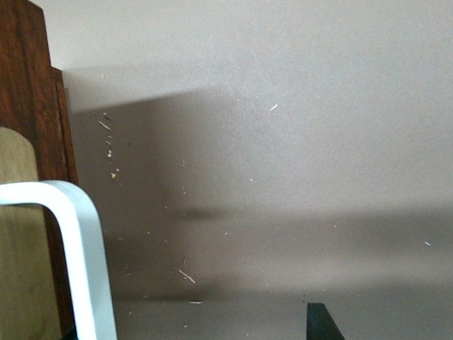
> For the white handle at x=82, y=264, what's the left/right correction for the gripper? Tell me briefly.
Just about 1.5in to the left.
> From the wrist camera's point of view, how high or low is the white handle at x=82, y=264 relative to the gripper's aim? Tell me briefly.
1.7in up.
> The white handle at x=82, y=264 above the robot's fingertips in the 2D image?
Yes.
